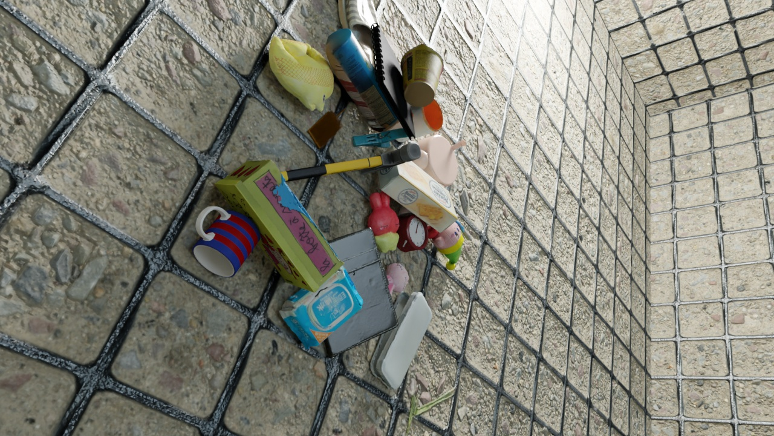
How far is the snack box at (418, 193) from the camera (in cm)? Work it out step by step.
Edge pixels: (379, 170), (452, 223)
Physical size: about 20.5 cm
Size in the image = sqrt((452 - 379)^2 + (223 - 170)^2) = 90 px
Focal length: about 550 px
Distance = focal length * physical size / size in the image = 550 * 20.5 / 90 = 125.3 cm
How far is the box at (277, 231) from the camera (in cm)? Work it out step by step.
Edge pixels: (237, 168), (323, 283)
Physical size: about 23.7 cm
Size in the image = sqrt((323 - 237)^2 + (283 - 168)^2) = 144 px
Distance = focal length * physical size / size in the image = 550 * 23.7 / 144 = 90.5 cm
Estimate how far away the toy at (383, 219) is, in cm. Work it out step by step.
Edge pixels: (370, 194), (395, 250)
Physical size: about 13.1 cm
Size in the image = sqrt((395 - 370)^2 + (250 - 194)^2) = 61 px
Distance = focal length * physical size / size in the image = 550 * 13.1 / 61 = 118.1 cm
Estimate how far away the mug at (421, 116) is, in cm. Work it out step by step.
Edge pixels: (391, 129), (442, 111)
Physical size: about 12.7 cm
Size in the image = sqrt((442 - 391)^2 + (129 - 111)^2) = 54 px
Distance = focal length * physical size / size in the image = 550 * 12.7 / 54 = 129.4 cm
